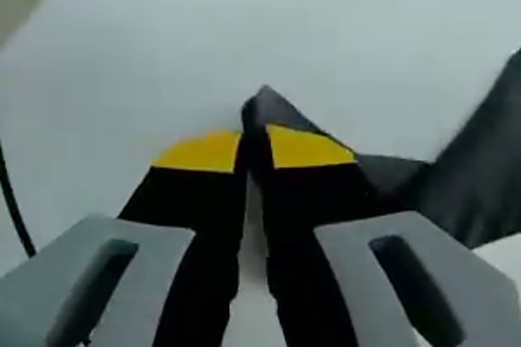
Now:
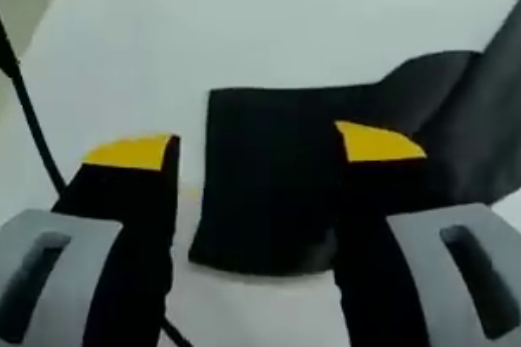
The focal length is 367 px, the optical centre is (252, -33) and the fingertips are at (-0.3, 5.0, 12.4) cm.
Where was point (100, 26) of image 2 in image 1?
[76, 56]
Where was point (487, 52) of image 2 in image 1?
[434, 164]
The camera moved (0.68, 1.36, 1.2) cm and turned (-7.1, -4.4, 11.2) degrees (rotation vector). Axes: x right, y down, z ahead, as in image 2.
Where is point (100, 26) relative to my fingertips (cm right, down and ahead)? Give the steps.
In image 1: (76, 56)
Lens distortion: too large to triangulate
Depth by eye: about 22.1 cm
Right of the camera: about -9.8 cm
Down from the camera: about 3.9 cm
Offset = (right, down, depth) - fingertips = (-9.8, 3.9, 22.1) - (-0.3, 5.0, 12.4) = (-9.5, -1.1, 9.7) cm
Is that point where the fingertips would close? no
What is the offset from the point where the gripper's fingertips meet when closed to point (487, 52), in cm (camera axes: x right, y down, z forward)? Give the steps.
In image 1: (434, 164)
Lens distortion: large, but it has little effect on this depth
Corrected for the turn = (434, 164) rotated by (7.1, 4.4, -11.2) degrees = (491, 76)
Parallax in y = 76 - 52 = 24 px
Pixels from centre = 76 - (-33) = 109 px
Depth = (focal length * move down - pixels from centre * move ahead) / parallax = (367 * 1.36 - 109 * 1.2) / 24 = (499.12 - 130.8) / 24 = 368.32 / 24 = 15.3 cm
Right of the camera: about 11.8 cm
Down from the camera: about 4.3 cm
Offset = (right, down, depth) - fingertips = (11.8, 4.3, 15.3) - (-0.3, 5.0, 12.4) = (12.1, -0.7, 2.9) cm
Is that point where the fingertips would close? no
